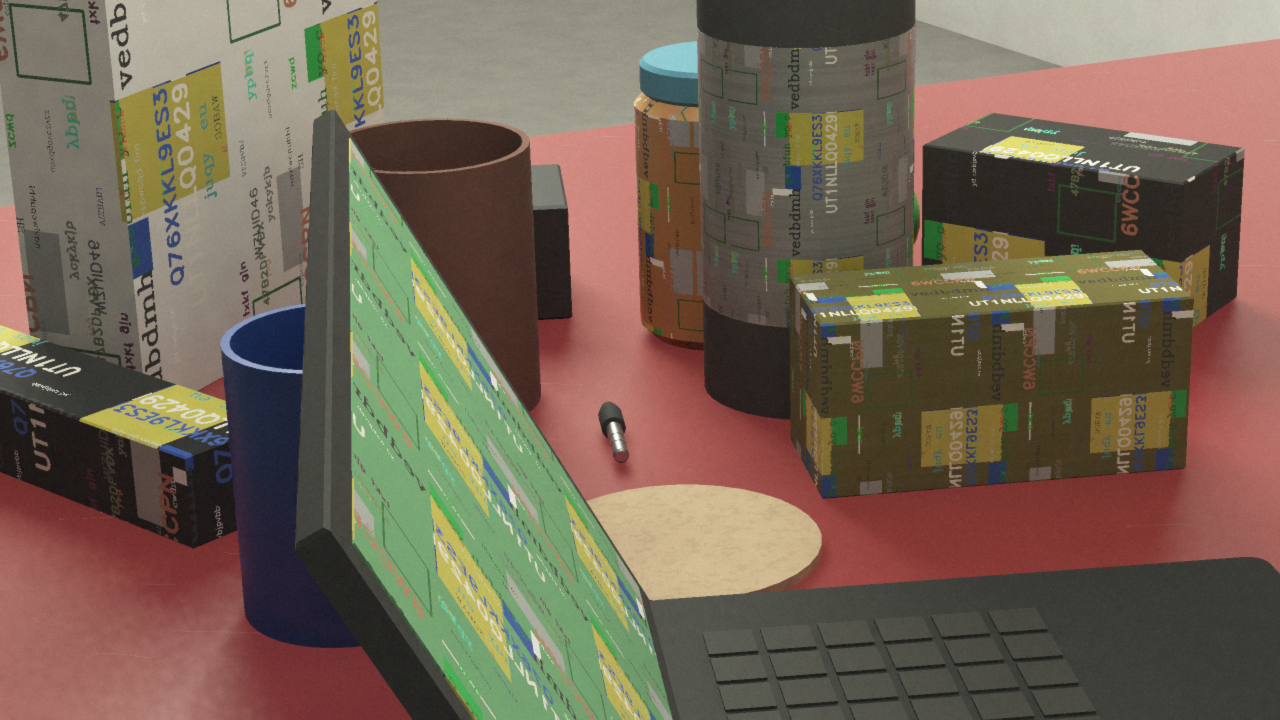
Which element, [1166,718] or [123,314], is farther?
[123,314]

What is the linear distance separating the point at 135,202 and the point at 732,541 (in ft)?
0.966

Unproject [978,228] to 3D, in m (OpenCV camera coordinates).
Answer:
(0.154, -0.060, 1.161)

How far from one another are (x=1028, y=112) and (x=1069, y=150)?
13.67 inches

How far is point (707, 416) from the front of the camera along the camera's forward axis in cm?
104.9

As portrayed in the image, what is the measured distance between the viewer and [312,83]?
114.0 cm

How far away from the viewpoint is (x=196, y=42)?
1.059 m

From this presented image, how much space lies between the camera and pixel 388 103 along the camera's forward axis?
460.8 cm

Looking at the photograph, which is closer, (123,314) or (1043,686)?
(1043,686)

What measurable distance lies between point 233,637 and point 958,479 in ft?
0.928

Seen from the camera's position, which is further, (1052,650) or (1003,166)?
(1003,166)

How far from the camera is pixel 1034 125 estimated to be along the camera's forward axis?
3.902ft

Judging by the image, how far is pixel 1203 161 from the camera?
1125mm

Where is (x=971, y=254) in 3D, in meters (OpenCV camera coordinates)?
(0.152, -0.048, 1.167)

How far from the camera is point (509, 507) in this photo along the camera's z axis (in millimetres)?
693

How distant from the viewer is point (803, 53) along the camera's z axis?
0.990 meters

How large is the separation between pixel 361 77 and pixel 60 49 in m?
0.187
